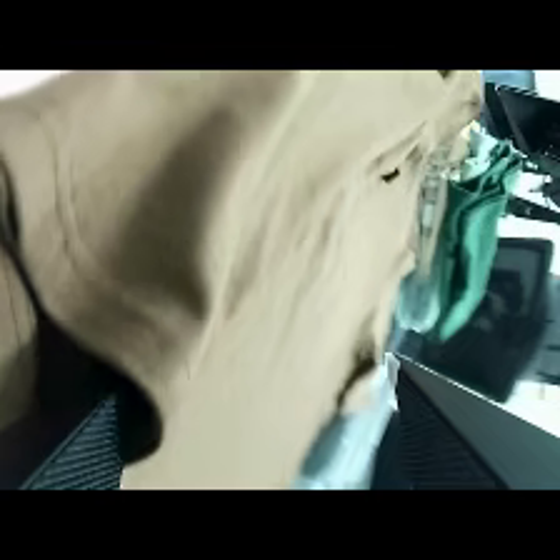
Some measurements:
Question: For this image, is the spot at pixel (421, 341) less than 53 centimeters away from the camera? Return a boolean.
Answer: false

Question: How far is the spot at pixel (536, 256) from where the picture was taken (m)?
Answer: Its depth is about 1.718 meters.

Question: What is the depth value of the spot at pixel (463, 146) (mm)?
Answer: Maybe 911 millimeters.

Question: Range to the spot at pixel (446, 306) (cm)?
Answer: Estimated at 101.1 centimeters.

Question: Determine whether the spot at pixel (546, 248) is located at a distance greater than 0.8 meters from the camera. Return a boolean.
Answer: true

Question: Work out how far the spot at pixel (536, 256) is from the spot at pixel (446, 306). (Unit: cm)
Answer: Just about 86.1 centimeters.

